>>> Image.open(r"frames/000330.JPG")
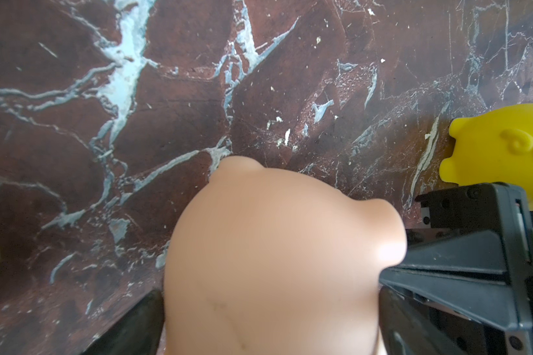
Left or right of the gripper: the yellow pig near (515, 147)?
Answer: That's right.
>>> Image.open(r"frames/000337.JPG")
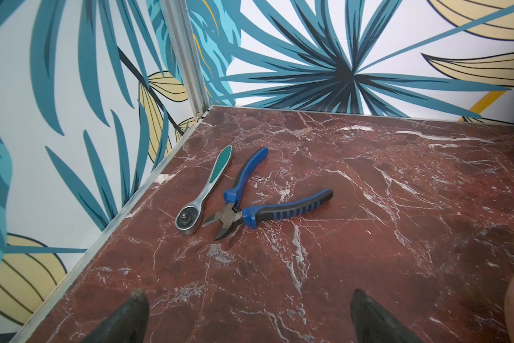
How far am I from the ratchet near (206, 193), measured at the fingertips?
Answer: Roughly 0.186 meters.
